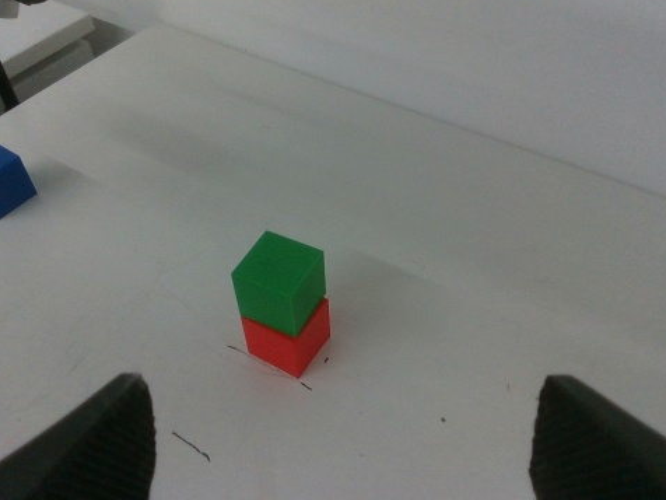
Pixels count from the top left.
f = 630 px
depth from camera for the green square at [279, 273]
Answer: 0.455 meters
teleop check: sideways distance from claw to the green square at [279, 273]?
Answer: left: 0.031 meters
